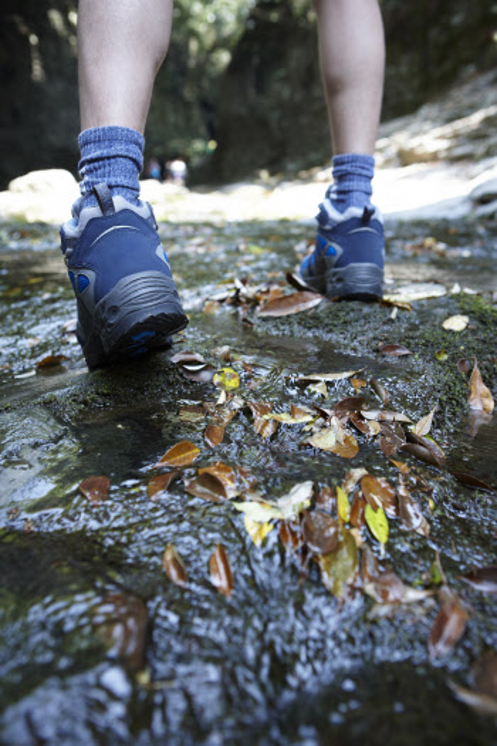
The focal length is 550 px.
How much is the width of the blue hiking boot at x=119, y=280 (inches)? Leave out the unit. 3.4
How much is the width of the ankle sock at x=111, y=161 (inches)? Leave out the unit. 3.1
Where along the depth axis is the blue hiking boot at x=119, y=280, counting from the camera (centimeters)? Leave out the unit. 48.1
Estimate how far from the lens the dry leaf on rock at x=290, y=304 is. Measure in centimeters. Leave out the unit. 70.6
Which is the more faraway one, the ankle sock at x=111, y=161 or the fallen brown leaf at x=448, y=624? ankle sock
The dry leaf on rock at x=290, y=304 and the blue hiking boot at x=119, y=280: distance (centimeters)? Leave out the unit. 27.9
